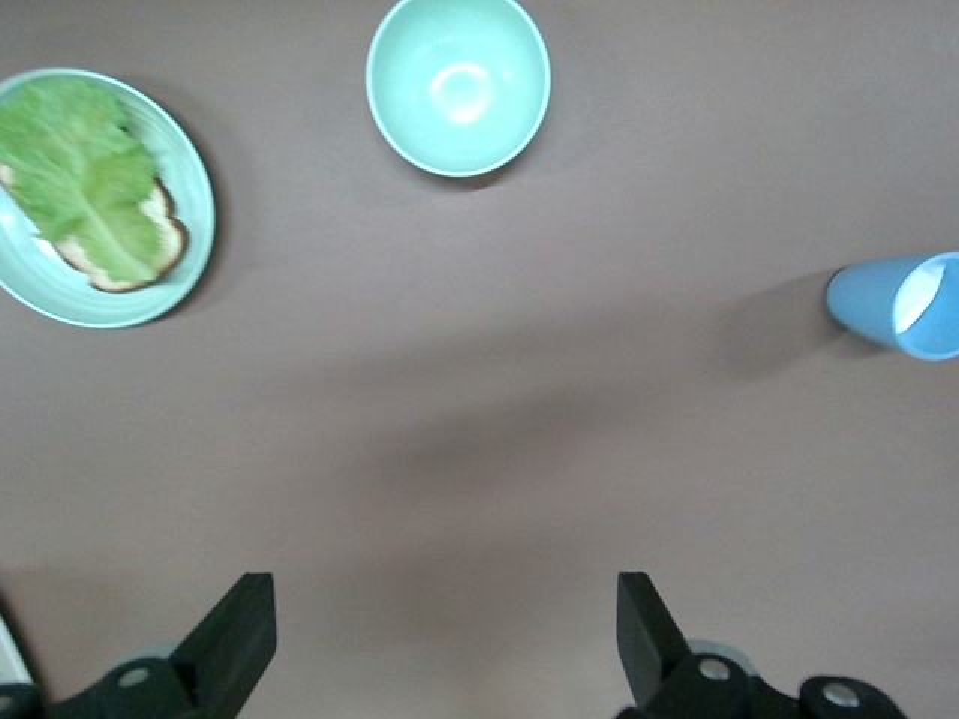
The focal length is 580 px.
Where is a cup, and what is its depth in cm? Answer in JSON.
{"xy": [893, 300], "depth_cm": 43.0}
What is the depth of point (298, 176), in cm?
48.6
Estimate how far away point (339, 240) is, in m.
0.50
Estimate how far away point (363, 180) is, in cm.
48.9
